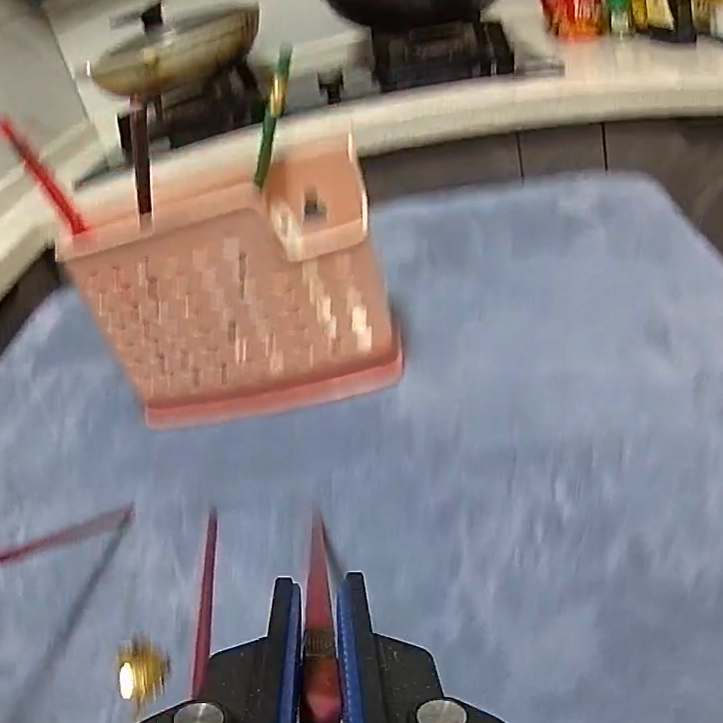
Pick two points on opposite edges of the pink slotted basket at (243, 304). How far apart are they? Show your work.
Actual size ≈ 16.1 cm
Edges: (200, 177), (262, 412)
Size in the image = sqrt((262 - 200)^2 + (412 - 177)^2) = 243 px
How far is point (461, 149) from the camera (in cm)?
71.3
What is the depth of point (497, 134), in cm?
69.5
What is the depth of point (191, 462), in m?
0.393
